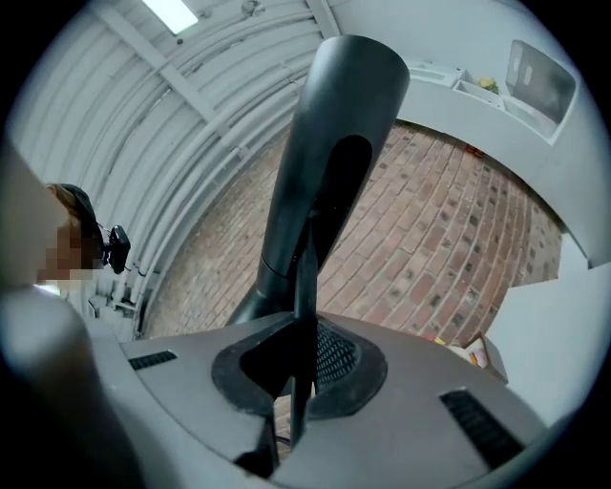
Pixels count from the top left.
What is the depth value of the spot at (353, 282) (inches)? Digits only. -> 19.3
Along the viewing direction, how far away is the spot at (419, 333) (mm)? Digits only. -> 344
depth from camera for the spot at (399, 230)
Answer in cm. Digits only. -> 48.5
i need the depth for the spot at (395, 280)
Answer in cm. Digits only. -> 43.7
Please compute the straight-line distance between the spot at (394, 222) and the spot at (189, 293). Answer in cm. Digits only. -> 132.1
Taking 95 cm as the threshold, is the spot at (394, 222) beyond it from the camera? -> no
